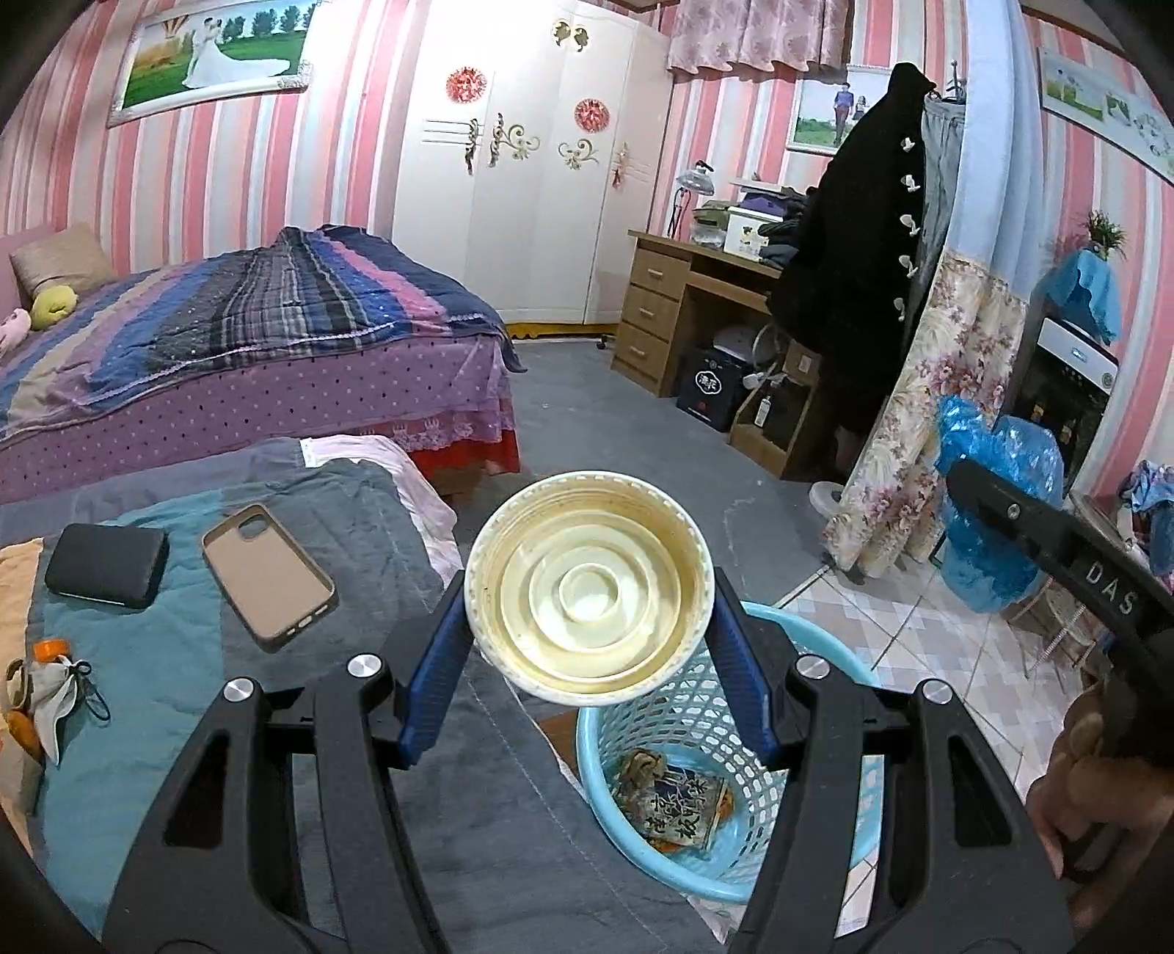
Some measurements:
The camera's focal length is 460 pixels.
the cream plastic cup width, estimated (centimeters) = 6
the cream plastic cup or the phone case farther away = phone case
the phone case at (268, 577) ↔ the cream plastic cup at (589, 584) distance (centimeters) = 30
